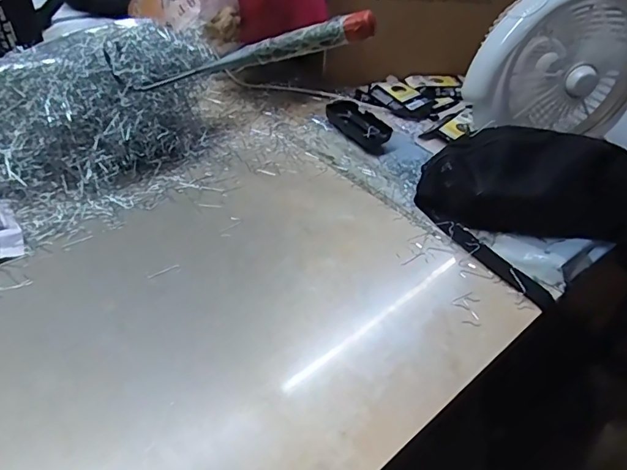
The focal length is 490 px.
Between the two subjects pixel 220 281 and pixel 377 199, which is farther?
pixel 377 199

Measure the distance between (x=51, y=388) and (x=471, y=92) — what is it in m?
0.585

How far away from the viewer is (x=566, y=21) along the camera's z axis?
68.3 cm

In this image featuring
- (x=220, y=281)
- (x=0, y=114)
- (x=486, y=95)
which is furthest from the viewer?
(x=486, y=95)

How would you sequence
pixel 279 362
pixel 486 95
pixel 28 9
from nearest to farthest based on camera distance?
pixel 279 362 < pixel 486 95 < pixel 28 9

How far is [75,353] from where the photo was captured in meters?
0.411

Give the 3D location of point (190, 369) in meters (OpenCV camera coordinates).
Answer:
(-0.104, 0.113, 0.407)

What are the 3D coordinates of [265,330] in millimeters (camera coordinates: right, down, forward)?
(-45, 89, 450)

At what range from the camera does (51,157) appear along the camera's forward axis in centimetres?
56.0

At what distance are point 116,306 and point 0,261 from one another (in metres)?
0.139

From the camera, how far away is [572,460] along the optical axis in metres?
0.819

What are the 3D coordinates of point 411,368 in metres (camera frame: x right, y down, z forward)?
(0.084, 0.115, 0.417)

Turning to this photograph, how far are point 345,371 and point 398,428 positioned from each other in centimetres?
6.4

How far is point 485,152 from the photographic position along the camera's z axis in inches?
23.52

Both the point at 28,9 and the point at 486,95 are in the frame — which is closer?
the point at 486,95

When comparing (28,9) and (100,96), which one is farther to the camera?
(28,9)

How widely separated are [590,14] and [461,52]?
23.2cm

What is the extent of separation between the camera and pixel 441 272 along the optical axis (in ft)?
1.689

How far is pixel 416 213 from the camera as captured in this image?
587mm

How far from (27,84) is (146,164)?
0.154 meters

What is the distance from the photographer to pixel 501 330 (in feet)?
1.532

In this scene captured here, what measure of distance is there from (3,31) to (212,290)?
64.0 centimetres

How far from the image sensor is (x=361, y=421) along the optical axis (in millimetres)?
387
